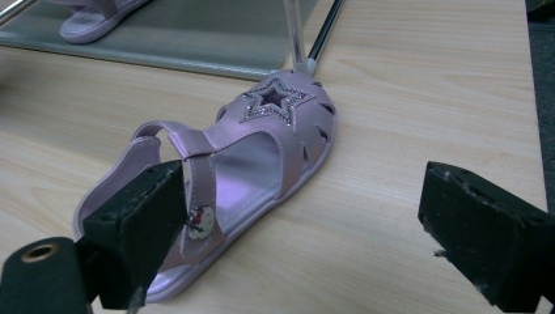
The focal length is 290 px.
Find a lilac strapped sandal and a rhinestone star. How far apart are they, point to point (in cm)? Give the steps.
Lilac strapped sandal: pixel (253, 157), depth ≈ 19.3 cm
Rhinestone star: pixel (274, 98), depth ≈ 18.0 cm
Offset in the image plane ≈ 4.0 cm
Depth offset = 19.3 - 18.0 = 1.3 cm
Total distance = √(offset in the image plane² + depth offset²) = √(4.0² + 1.3²) = 4.2 cm
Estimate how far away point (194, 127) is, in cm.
23.6
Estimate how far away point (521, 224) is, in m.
0.060
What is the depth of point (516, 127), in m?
0.191
